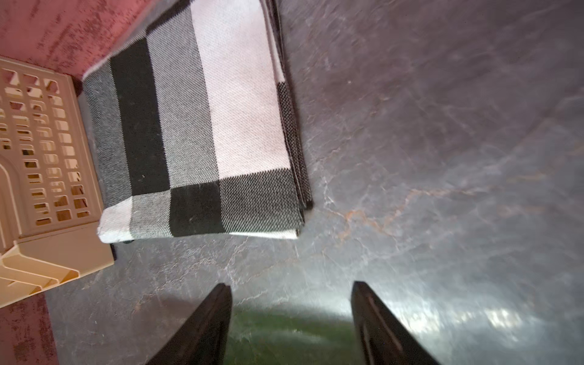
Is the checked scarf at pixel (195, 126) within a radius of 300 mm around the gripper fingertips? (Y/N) Y.
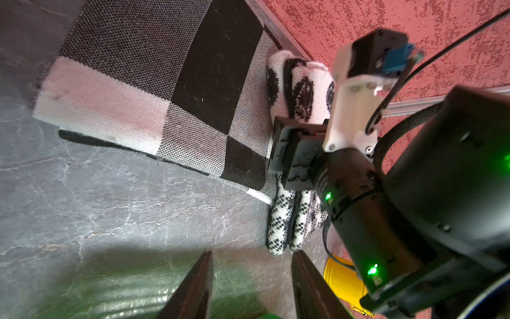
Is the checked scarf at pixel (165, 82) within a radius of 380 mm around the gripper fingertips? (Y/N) Y.
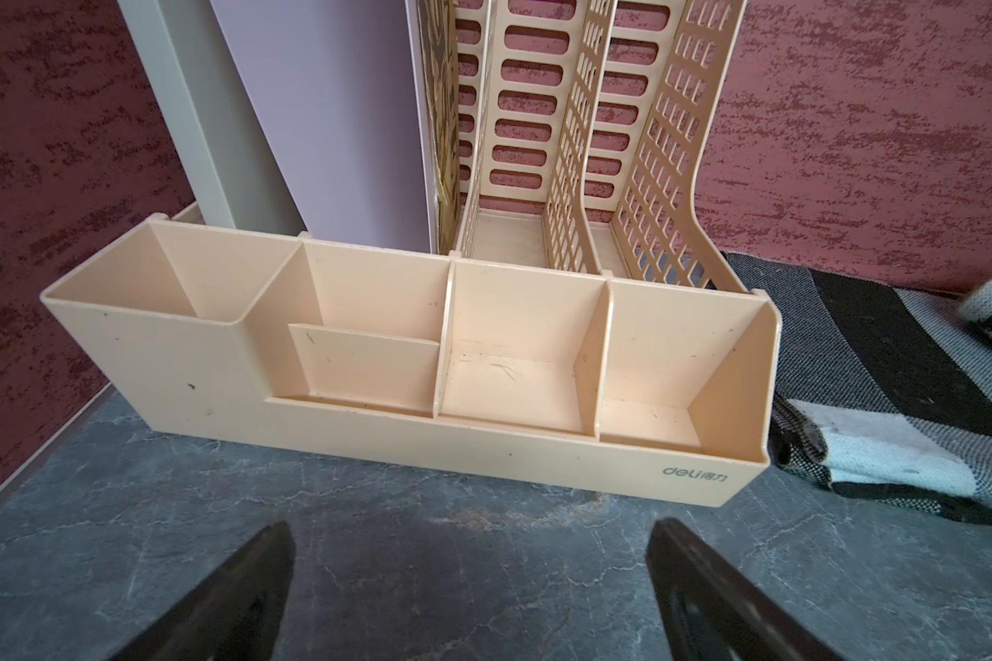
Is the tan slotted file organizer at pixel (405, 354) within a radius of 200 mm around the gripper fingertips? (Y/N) Y.
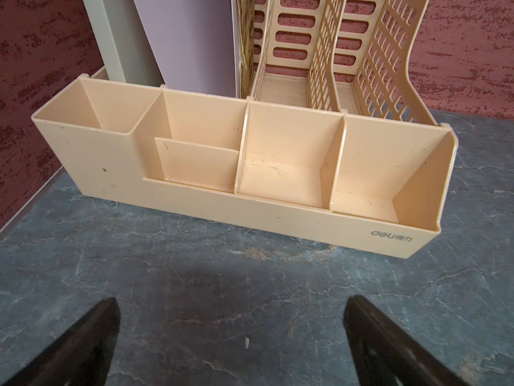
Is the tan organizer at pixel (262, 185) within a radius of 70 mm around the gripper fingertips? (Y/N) N.
